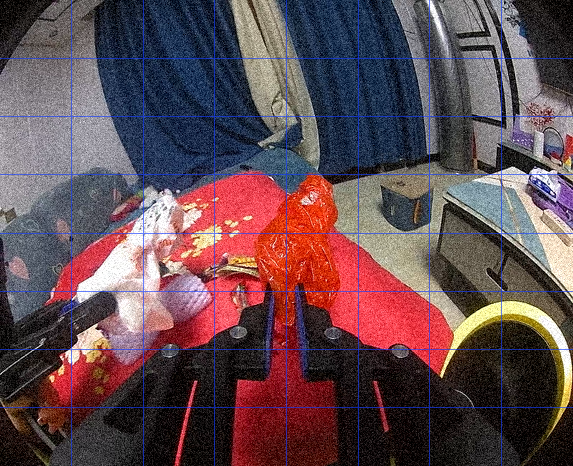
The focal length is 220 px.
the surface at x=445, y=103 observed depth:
1.3 m
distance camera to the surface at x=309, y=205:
0.2 m
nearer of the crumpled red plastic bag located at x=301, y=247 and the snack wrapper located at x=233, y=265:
The crumpled red plastic bag
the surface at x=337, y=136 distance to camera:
1.7 m
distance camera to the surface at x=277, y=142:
1.5 m
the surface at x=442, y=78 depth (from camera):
1.2 m
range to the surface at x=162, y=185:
1.4 m
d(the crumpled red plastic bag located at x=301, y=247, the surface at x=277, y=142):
1.5 m
